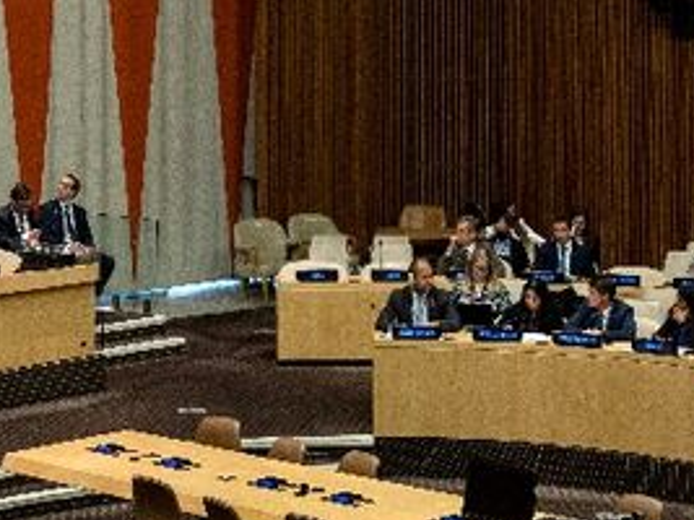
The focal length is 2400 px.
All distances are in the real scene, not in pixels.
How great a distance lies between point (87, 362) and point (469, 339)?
3188mm

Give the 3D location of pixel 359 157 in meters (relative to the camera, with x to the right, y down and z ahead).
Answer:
(0.11, -0.93, 21.80)

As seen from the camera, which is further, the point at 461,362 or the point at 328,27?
the point at 328,27

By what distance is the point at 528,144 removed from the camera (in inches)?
832

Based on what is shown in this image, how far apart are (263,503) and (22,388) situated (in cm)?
513

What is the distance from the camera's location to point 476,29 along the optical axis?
838 inches

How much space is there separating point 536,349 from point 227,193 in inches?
305

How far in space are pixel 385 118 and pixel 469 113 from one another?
0.81 meters

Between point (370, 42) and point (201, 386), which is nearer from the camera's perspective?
point (201, 386)

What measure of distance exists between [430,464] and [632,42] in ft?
21.4

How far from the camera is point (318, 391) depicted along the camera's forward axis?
16.8 meters

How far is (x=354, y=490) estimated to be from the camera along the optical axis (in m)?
11.8

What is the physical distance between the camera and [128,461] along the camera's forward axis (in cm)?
1254

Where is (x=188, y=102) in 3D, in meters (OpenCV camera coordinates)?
(-1.42, -1.41, 21.47)

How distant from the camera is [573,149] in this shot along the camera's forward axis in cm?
2086

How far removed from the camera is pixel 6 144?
2004cm

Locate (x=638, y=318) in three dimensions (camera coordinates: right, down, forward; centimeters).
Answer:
(191, 39, 1607)

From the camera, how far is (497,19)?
21.2m

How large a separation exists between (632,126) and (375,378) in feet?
20.3

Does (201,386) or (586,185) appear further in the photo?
(586,185)

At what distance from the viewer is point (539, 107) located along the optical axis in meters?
21.0
